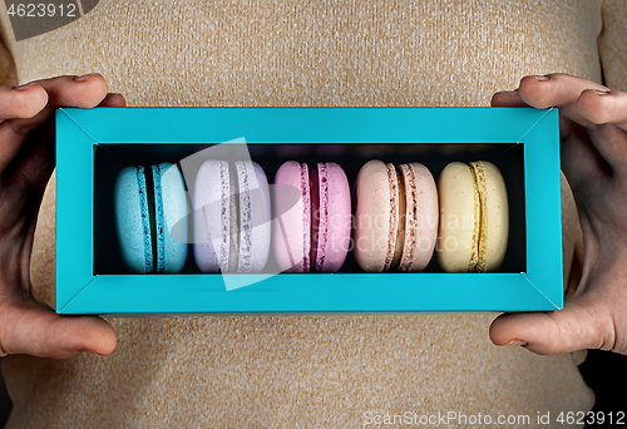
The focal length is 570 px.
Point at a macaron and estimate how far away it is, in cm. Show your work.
Pixel: (151, 218)
Opposite edges: (148, 166), (154, 272)
Apparent span = √((154 - 148)² + (272 - 166)²) = 106 px
True span ≈ 4.4 cm
Depth = focal length · true span / apparent span = 570 · 4.4 / 106 = 23.7 cm
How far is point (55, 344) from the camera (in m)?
0.243
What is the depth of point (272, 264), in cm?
23.6
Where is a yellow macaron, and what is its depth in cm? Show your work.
Pixel: (472, 217)
Opposite edges: (472, 271), (473, 162)
Apparent span = √((473 - 472)² + (271 - 162)²) = 109 px
True span ≈ 4.5 cm
Depth = focal length · true span / apparent span = 570 · 4.5 / 109 = 23.5 cm
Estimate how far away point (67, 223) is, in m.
0.218
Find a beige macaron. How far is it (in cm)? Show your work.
Pixel: (395, 217)
Opposite edges: (393, 269), (399, 166)
Apparent span = √((399 - 393)² + (269 - 166)²) = 103 px
True span ≈ 4.3 cm
Depth = focal length · true span / apparent span = 570 · 4.3 / 103 = 23.8 cm
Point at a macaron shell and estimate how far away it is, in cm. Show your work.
Pixel: (291, 217)
Opposite edges: (291, 161), (292, 271)
Apparent span = √((292 - 291)² + (271 - 161)²) = 110 px
True span ≈ 4.5 cm
Depth = focal length · true span / apparent span = 570 · 4.5 / 110 = 23.3 cm
